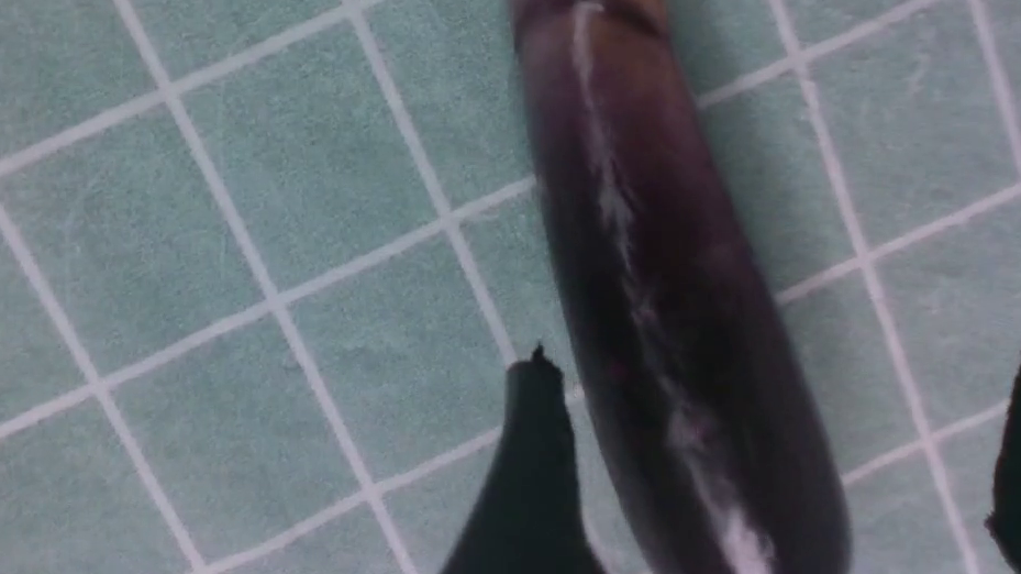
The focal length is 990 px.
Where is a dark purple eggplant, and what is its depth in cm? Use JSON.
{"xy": [643, 254], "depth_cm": 16.8}
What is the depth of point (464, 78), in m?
0.199
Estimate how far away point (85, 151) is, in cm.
19.3
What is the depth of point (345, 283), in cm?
20.4
